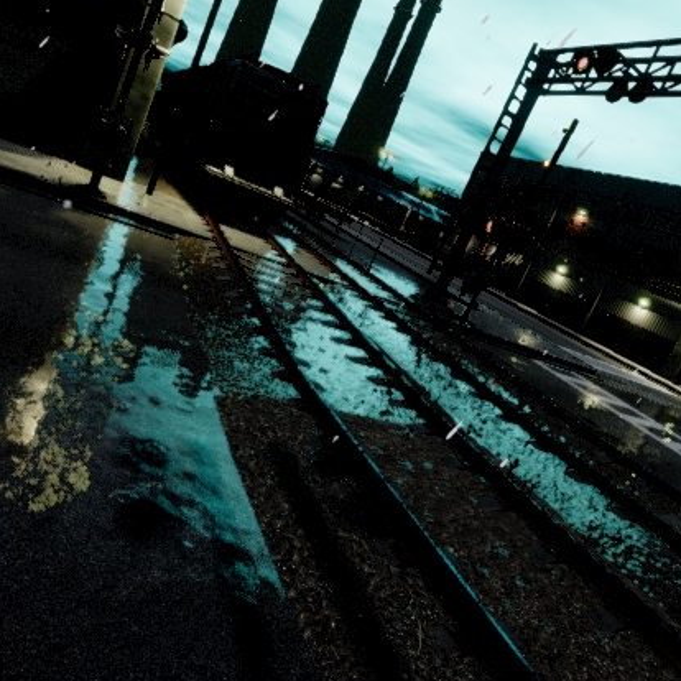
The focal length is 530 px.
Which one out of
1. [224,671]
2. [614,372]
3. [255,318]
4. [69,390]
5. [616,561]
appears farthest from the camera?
[614,372]

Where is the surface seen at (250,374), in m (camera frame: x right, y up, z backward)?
(-1.15, -0.42, -6.93)

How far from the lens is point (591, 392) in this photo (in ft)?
58.0

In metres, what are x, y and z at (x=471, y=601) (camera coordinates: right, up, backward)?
(0.96, -1.89, -3.94)

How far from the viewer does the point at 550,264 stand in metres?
44.2

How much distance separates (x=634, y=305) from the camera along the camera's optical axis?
36.9 metres

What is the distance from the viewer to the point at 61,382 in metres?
5.13

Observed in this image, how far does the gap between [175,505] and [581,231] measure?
167ft

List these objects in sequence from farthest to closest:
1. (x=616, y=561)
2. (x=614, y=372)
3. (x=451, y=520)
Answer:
(x=614, y=372) → (x=616, y=561) → (x=451, y=520)

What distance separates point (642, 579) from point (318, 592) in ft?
14.1

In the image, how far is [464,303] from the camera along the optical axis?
2633cm

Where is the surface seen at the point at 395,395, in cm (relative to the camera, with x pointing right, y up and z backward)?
(88, -86, -840)

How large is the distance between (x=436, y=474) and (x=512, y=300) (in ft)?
137

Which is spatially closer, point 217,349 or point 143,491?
point 143,491

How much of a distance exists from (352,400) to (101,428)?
11.7 ft

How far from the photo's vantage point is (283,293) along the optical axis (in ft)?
38.2

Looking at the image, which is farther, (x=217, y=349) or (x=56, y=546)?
(x=217, y=349)

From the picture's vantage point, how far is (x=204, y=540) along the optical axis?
3983mm

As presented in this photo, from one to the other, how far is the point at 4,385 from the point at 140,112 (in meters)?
13.2

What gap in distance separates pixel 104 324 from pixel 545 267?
43.7 m

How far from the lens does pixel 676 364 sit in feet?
110

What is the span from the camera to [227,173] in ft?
52.7

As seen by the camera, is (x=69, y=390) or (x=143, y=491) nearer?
(x=143, y=491)
